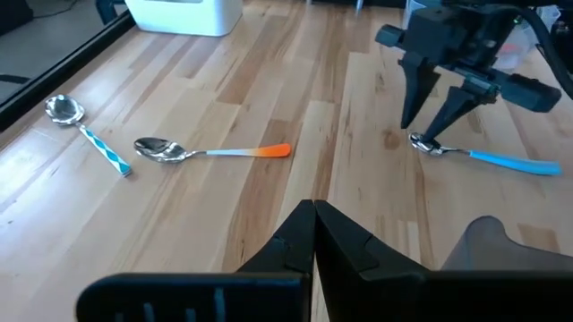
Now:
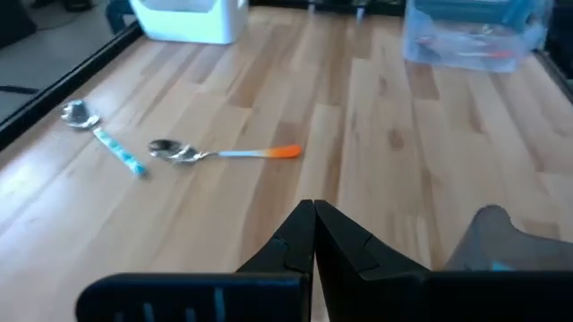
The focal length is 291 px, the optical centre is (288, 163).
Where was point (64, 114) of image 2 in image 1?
[48, 108]
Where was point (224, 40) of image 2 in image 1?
[217, 32]
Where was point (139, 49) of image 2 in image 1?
[129, 40]
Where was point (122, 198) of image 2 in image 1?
[105, 198]
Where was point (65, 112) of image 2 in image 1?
[49, 107]
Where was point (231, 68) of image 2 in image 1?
[223, 61]
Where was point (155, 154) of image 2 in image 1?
[141, 152]
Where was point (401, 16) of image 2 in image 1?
[401, 8]
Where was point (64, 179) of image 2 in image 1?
[47, 178]
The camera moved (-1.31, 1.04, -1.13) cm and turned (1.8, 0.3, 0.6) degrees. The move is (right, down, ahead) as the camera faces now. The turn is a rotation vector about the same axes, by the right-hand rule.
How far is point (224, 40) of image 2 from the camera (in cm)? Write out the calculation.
In image 1: (217, 32)
Lens distortion: small
Corrected for the turn = (217, 32) rotated by (-1.8, -0.3, -0.6) degrees = (215, 43)
Disparity in x = 215 - 224 = -9 px, too small to triangulate
Depth ~ 52.7 cm
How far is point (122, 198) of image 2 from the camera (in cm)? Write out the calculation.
In image 1: (105, 198)
Lens distortion: small
Corrected for the turn = (105, 198) rotated by (-1.8, -0.3, -0.6) degrees = (102, 209)
Disparity in x = 102 - 122 = -20 px
Pixels from centre = 102 - 288 = -186 px
Depth = (focal length * move right - pixels from centre * move ahead) / disparity = (291 * (-1.31) - (-186) * (-1.13)) / (-20) = (-381.21 - 210.18) / (-20) = -591.39 / (-20) = 29.6 cm
